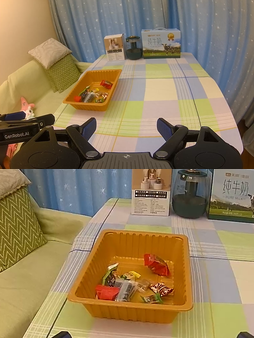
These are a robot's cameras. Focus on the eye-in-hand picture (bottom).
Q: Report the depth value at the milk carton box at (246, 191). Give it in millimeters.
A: approx. 800 millimeters
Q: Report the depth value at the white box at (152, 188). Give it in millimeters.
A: approx. 813 millimeters
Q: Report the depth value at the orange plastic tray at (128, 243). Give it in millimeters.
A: approx. 619 millimeters
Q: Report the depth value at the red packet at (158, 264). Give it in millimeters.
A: approx. 563 millimeters
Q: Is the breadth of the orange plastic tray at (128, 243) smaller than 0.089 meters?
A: nope
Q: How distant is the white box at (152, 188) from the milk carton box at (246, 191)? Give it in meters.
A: approx. 0.331 meters
